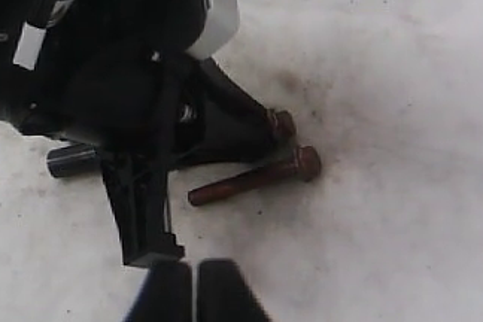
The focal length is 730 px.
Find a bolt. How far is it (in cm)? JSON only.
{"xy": [303, 166], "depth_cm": 37.3}
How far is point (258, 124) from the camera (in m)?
0.377
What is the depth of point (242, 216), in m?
0.391
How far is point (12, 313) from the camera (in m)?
0.425
